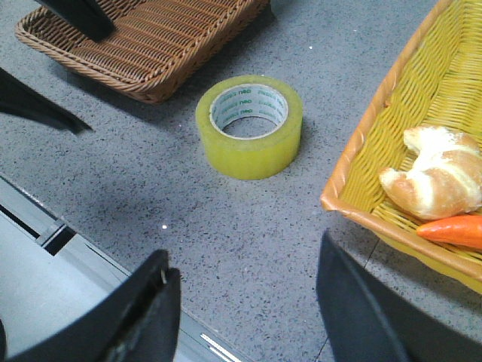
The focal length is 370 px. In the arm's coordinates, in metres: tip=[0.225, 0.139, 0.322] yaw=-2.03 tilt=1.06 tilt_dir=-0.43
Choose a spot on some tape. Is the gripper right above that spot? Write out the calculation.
Tape: pixel (250, 147)
Spot straight below the gripper: below the picture
Gap right in the picture ~ -0.003 m
Gap up in the picture ~ 0.197 m
Picture right, in the arm's axes = (cos(yaw), sin(yaw)) = (cos(-2.03), sin(-2.03)) = (-0.443, -0.896)
Picture up, in the arm's axes = (-sin(yaw), cos(yaw)) = (0.896, -0.443)
Move = gap right * picture right + gap up * picture up = -0.003 * (-0.443, -0.896) + 0.197 * (0.896, -0.443) = (0.178, -0.085) m
Goal = tip + move = (0.225, 0.139) + (0.178, -0.085) = (0.403, 0.054) m
Distance to move = sqrt(0.178**2 + (-0.085)**2) = 0.197 m
Lined up (within 0.02 m)? 0.197 >= 0.02, so no
